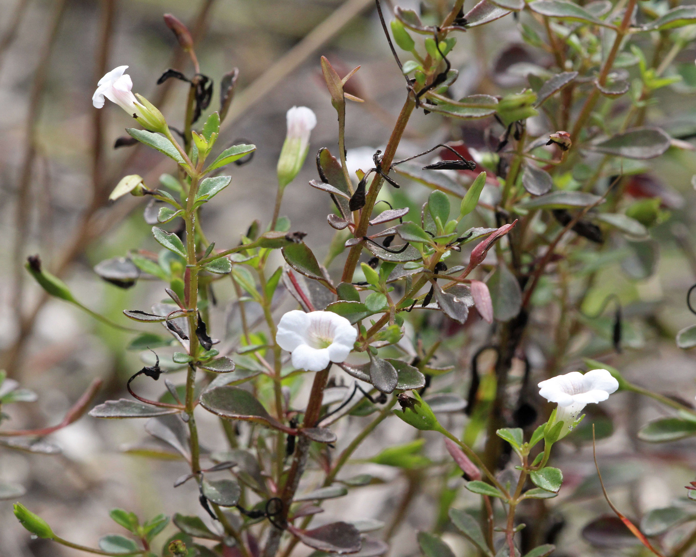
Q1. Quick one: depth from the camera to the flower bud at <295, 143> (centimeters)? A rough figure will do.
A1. Around 13cm.

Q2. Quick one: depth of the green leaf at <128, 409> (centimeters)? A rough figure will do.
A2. Around 12cm.

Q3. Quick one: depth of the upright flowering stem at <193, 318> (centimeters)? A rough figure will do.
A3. Around 11cm.

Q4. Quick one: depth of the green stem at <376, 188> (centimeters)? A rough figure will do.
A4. Around 11cm.

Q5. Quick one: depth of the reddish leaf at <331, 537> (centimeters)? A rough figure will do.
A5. Around 12cm.

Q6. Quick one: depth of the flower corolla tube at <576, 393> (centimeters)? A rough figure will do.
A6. Around 11cm.

